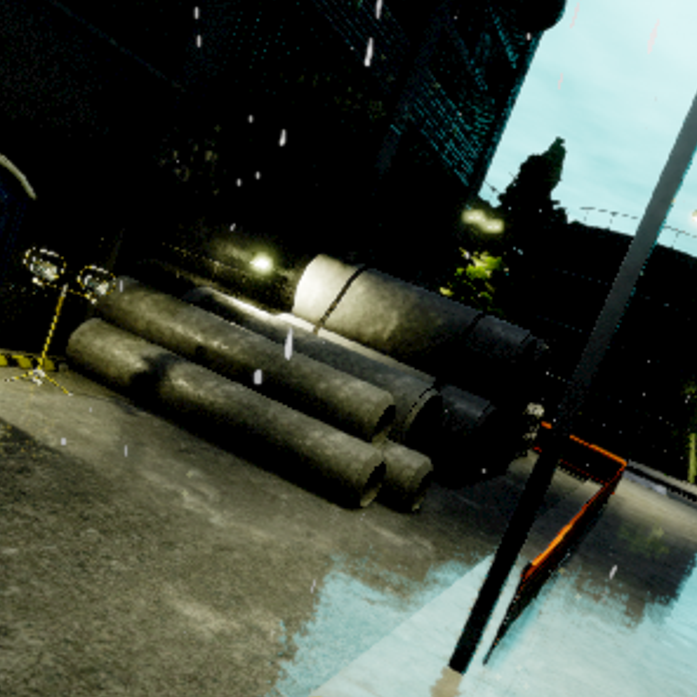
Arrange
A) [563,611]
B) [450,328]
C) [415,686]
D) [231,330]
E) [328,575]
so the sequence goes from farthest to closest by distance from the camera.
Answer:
[450,328]
[231,330]
[563,611]
[328,575]
[415,686]

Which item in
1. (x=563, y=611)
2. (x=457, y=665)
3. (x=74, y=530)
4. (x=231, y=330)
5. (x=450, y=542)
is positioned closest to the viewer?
(x=457, y=665)

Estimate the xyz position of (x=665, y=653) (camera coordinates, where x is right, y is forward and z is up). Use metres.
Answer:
(4.29, 9.32, -4.13)

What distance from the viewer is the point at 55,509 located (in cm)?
758

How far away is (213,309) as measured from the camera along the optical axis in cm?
1561

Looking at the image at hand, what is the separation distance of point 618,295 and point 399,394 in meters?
7.67

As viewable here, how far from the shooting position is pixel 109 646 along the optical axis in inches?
216

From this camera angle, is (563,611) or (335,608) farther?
(563,611)

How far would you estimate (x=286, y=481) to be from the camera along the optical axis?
11529mm

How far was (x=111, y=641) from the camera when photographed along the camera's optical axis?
18.3 ft

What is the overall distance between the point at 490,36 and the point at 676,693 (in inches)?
884

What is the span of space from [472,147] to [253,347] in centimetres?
1722

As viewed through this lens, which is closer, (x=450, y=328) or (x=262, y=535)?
(x=262, y=535)

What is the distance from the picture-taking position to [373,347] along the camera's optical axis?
1783 cm

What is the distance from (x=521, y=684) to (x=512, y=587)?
118 inches

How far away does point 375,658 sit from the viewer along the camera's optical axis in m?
6.37

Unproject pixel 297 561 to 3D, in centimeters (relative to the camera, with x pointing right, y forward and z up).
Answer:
(-55, 843, -245)

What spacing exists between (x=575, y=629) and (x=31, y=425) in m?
7.34

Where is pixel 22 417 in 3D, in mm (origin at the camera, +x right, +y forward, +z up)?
(-4059, 10046, -958)

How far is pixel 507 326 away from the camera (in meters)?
17.0

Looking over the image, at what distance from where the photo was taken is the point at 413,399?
1375cm

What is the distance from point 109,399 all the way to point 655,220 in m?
9.13

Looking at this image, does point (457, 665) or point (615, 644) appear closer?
point (457, 665)
